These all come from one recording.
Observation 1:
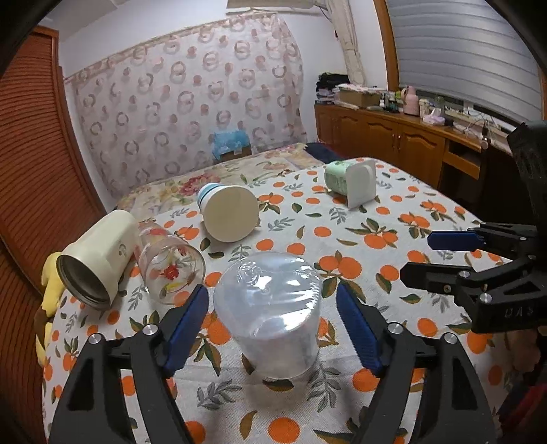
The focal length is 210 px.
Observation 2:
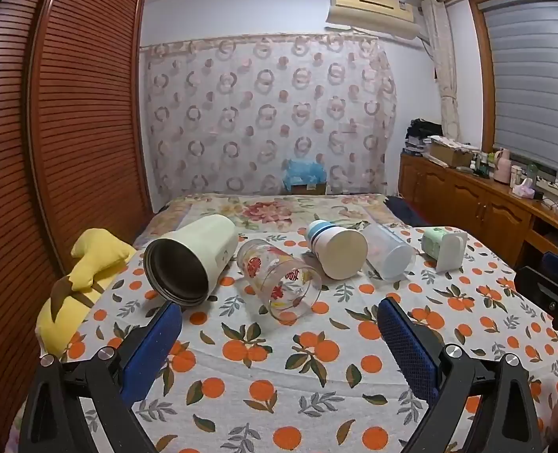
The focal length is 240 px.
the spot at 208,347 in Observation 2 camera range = 21.6 cm.
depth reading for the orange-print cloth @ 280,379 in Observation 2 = 18.3 cm.
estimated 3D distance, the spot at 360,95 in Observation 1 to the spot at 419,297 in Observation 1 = 178.0 cm.
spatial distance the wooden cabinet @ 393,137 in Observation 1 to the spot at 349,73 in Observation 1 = 97.1 cm.
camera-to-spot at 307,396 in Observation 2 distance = 16.5 cm.
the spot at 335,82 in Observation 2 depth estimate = 185.7 cm.
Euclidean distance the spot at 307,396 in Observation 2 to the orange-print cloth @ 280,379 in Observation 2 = 3.0 cm.
